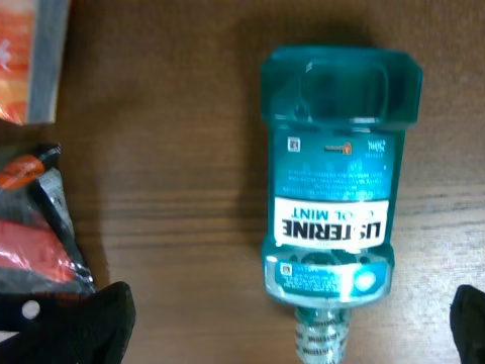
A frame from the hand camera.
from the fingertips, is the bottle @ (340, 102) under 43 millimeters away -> nope
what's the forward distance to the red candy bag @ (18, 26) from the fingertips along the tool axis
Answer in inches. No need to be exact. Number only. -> 4
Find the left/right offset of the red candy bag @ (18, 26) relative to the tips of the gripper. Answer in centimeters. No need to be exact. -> left: 12
